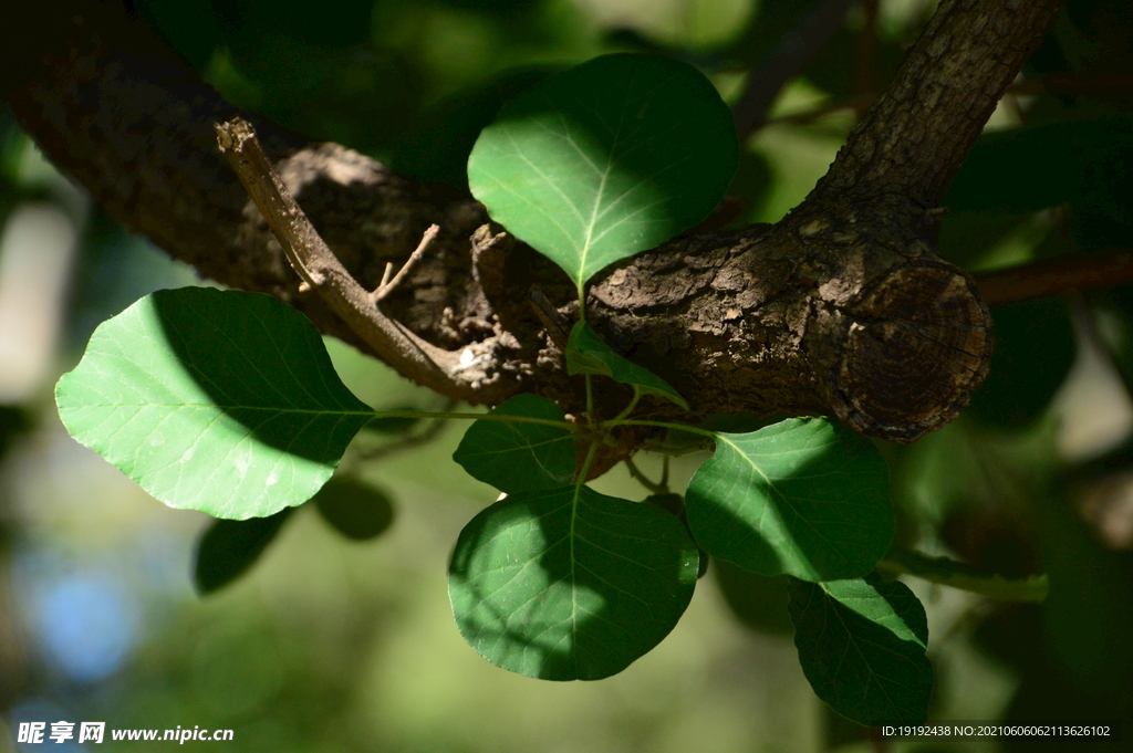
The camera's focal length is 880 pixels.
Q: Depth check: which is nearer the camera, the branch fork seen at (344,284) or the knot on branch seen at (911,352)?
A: knot on branch
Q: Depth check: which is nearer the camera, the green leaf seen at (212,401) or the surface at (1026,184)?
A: green leaf seen at (212,401)
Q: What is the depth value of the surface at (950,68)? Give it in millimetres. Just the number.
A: 185
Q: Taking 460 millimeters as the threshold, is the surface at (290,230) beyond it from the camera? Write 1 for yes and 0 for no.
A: 0
